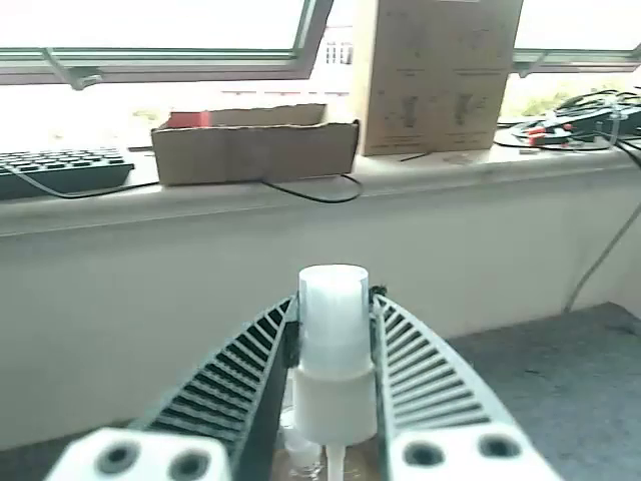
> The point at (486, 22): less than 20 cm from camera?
Nope.
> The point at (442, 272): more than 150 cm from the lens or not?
Nope.
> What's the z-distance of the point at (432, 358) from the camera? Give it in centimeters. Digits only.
10.4
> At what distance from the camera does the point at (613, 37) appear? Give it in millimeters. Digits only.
1167
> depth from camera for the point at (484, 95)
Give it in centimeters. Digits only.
56.0
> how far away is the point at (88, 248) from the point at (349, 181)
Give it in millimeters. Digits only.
260
